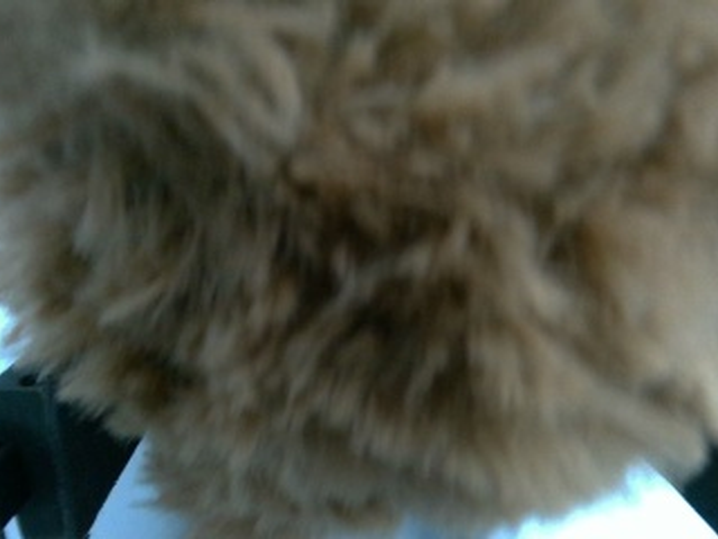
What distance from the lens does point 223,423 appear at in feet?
0.20

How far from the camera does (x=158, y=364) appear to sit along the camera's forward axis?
0.196 ft

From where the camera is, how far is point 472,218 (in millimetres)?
52

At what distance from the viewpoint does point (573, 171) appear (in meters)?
0.05

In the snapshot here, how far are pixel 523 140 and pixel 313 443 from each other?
4.3 cm

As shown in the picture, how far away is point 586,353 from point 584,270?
0.033ft

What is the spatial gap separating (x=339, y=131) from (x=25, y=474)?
71 mm

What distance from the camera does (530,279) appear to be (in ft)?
0.18

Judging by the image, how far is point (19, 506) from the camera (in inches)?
2.81

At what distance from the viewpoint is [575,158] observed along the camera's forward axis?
0.05m

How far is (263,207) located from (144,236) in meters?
0.01

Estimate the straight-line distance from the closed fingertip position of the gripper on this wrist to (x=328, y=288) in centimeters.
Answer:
6.0

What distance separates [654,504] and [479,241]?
130mm

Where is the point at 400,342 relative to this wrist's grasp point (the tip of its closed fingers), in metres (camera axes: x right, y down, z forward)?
(0.002, 0.001, -0.057)

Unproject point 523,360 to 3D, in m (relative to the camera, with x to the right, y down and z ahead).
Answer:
(0.018, 0.010, 0.056)

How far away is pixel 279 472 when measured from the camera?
6.3cm

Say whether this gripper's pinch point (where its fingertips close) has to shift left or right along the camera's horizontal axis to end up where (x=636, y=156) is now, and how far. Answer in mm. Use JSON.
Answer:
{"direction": "right", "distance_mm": 25}

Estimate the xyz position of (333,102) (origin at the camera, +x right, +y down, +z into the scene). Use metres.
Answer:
(-0.003, -0.017, 0.049)

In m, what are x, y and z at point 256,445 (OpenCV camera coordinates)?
(-0.013, 0.023, 0.062)

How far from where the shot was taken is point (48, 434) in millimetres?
68

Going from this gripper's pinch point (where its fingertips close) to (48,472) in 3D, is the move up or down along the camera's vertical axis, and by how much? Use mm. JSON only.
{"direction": "down", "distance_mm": 23}
